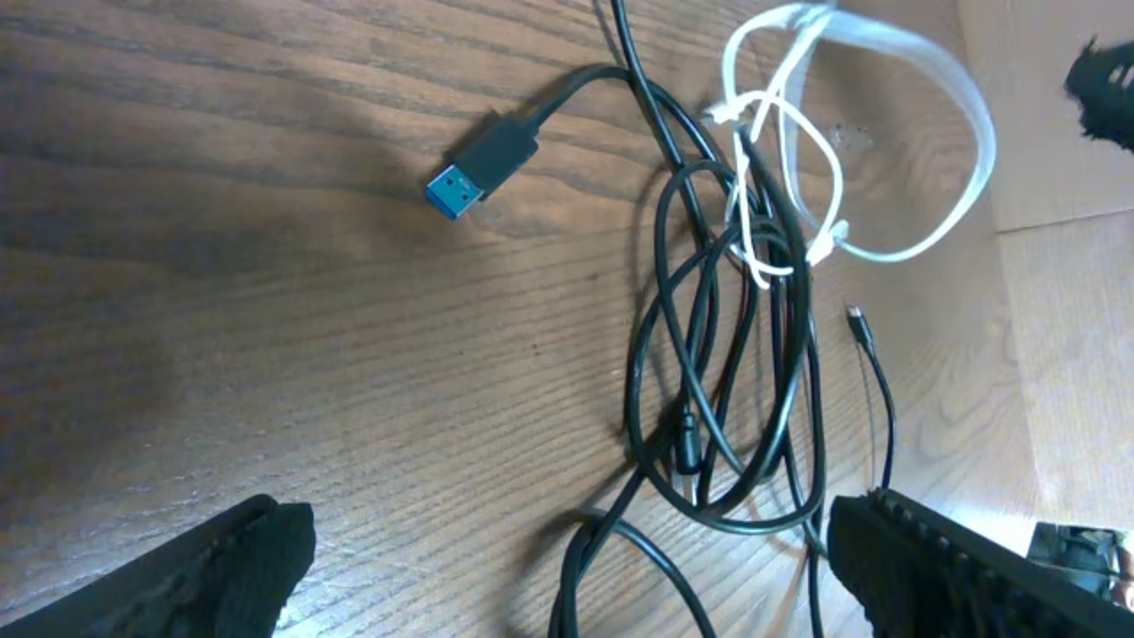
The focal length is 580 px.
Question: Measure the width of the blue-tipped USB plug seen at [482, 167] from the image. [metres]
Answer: Maybe 0.015m.

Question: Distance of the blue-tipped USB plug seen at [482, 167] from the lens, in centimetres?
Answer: It's roughly 17.5cm from the lens.

